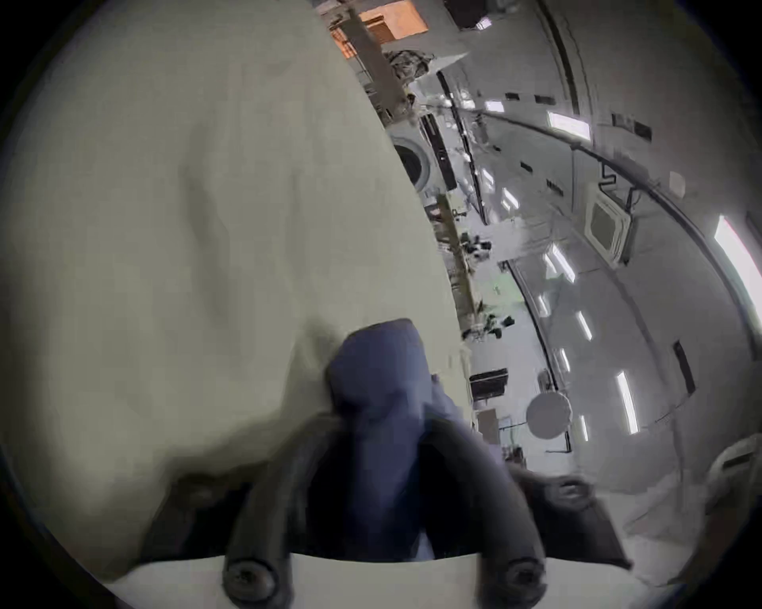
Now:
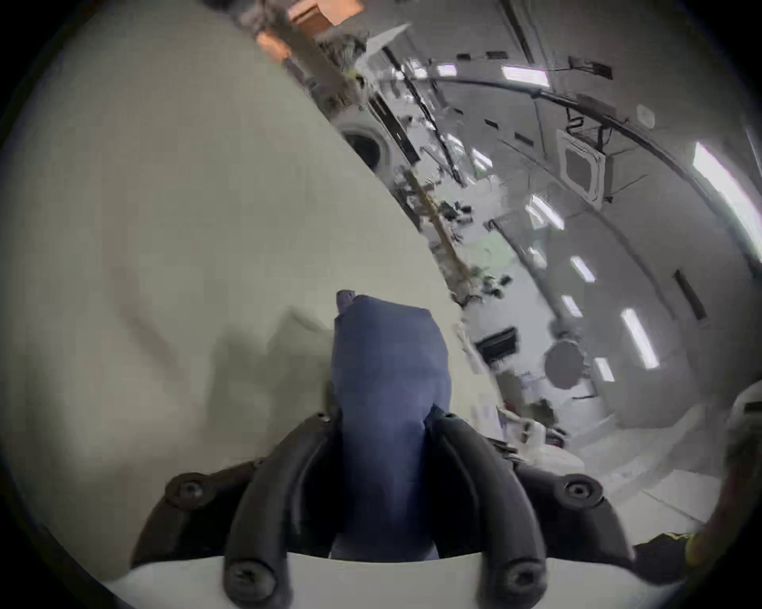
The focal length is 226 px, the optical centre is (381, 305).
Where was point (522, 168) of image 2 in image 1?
[547, 215]
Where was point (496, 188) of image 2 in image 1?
[518, 230]
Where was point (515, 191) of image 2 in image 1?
[536, 237]
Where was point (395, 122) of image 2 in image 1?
[441, 144]
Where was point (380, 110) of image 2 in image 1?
[429, 129]
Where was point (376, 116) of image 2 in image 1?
[425, 135]
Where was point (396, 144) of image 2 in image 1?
[437, 166]
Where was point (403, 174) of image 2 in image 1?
[436, 197]
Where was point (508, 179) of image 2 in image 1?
[531, 224]
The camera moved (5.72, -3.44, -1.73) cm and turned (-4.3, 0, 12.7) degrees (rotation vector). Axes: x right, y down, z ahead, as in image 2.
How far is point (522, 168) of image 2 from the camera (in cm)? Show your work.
Match in image 1: (547, 215)
Lens distortion: too large to triangulate
Depth by eye ≈ 546.4 cm
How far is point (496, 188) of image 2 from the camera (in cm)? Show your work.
Match in image 1: (518, 230)
Lens distortion: too large to triangulate
Depth by eye ≈ 582.6 cm
